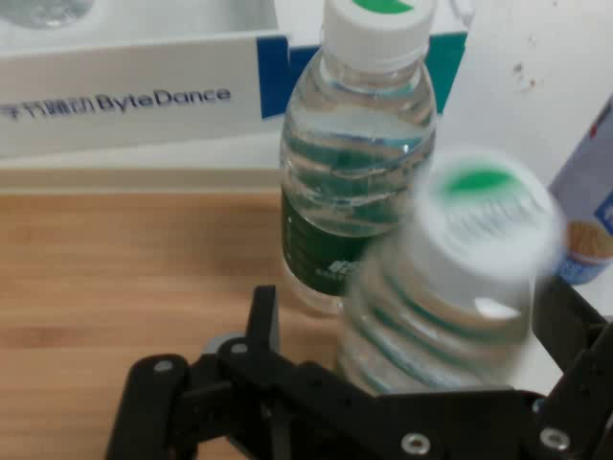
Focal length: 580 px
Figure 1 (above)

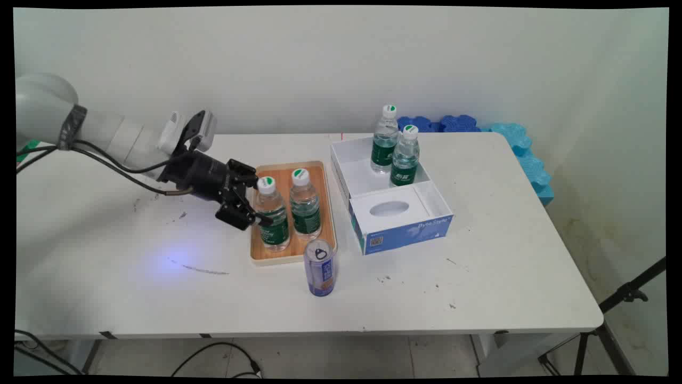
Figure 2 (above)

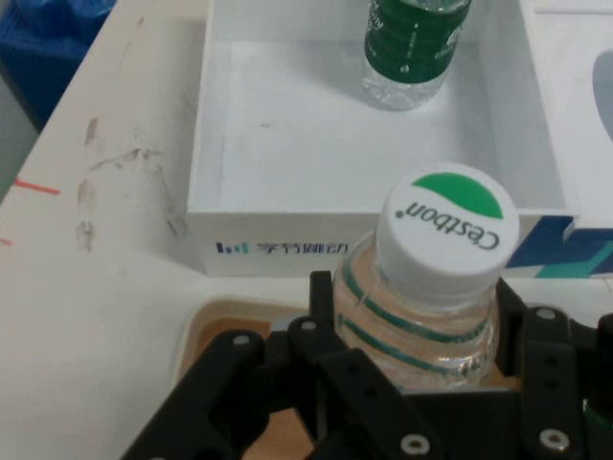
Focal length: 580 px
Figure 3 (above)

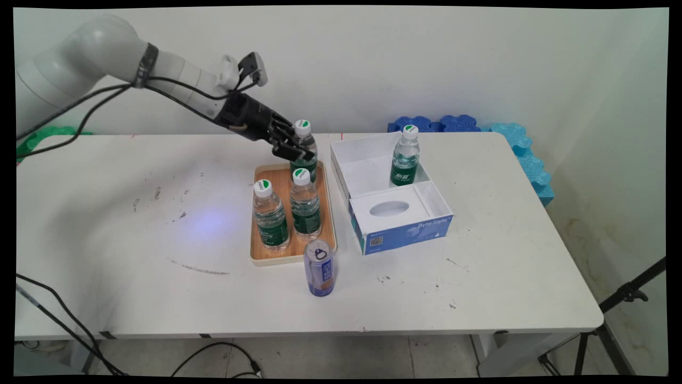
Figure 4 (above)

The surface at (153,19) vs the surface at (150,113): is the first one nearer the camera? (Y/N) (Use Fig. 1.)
N

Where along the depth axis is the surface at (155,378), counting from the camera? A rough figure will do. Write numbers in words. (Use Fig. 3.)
thirty-three centimetres

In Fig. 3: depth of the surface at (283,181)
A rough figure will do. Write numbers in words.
thirty-nine centimetres

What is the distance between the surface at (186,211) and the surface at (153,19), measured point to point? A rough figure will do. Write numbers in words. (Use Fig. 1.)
sixteen centimetres

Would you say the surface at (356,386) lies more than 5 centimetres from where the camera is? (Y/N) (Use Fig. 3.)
Y

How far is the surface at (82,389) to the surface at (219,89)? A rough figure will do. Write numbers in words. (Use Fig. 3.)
twenty centimetres

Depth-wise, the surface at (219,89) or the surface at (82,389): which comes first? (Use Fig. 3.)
the surface at (82,389)

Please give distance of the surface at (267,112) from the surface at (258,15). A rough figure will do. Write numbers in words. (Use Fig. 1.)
ten centimetres

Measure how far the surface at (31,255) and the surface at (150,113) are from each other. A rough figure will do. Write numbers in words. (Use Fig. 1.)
eleven centimetres

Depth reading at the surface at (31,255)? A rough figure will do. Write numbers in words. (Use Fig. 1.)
thirty-four centimetres

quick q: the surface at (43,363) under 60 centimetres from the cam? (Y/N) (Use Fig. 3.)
Y

